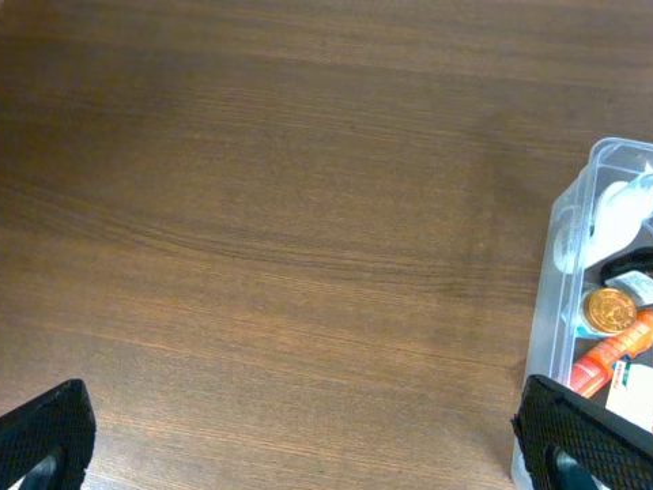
What's the distance from my viewpoint to the surface at 538,168 (cm)?
49.6
Camera distance of the surface at 582,181 (cm)?
40.5
Depth to the surface at 339,82, please. I need it in cm.
54.4
